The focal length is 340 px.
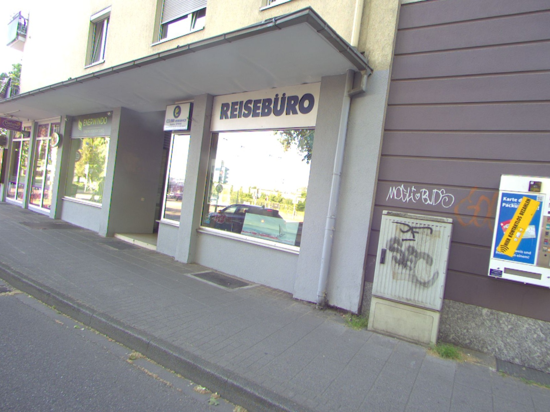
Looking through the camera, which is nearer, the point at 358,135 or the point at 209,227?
the point at 358,135

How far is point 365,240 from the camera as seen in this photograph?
4253 mm

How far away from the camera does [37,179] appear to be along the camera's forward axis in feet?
43.6

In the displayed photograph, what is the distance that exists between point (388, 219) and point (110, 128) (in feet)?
26.9

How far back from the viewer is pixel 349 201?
443cm

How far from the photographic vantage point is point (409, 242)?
12.2 feet

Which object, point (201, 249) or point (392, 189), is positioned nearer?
point (392, 189)

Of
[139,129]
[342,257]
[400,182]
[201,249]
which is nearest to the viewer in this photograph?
[400,182]

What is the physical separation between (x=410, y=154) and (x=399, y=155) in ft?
0.45

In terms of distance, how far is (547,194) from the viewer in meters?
3.12

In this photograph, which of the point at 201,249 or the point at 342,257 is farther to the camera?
the point at 201,249

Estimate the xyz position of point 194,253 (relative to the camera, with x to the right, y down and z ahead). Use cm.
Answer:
(-154, 89, 664)

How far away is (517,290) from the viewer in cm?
339

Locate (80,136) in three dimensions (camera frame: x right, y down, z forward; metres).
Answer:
(-5.75, -1.99, 10.57)

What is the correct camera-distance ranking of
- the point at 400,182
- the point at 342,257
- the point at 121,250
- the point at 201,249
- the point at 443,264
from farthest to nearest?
the point at 121,250, the point at 201,249, the point at 342,257, the point at 400,182, the point at 443,264

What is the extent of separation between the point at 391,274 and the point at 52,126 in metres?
12.6

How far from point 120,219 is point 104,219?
1.20ft

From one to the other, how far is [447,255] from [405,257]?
0.44 meters

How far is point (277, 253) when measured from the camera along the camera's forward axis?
5.38 metres

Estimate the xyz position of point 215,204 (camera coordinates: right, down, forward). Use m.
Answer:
(-1.12, -0.03, 6.52)

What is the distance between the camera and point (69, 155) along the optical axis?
36.8 ft

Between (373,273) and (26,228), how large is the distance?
8666 mm

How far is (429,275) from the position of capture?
11.7 ft
